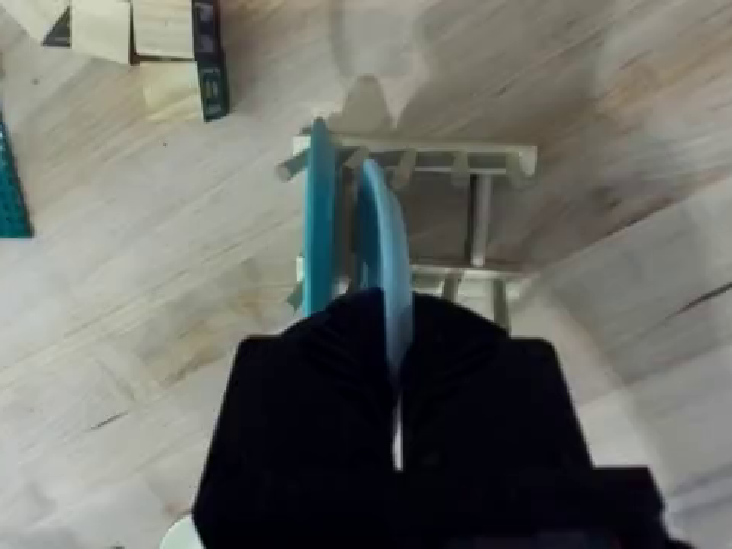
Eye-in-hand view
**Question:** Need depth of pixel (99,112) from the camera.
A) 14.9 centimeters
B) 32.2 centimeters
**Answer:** B

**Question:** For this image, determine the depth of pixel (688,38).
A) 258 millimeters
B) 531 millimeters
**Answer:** A

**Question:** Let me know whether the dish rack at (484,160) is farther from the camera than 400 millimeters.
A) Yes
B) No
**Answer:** B

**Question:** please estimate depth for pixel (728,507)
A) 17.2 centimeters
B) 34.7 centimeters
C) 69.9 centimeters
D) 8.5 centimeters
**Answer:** B

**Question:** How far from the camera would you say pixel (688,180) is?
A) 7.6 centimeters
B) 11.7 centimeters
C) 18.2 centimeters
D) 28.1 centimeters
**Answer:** D

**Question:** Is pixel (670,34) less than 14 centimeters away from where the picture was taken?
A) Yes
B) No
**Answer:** B

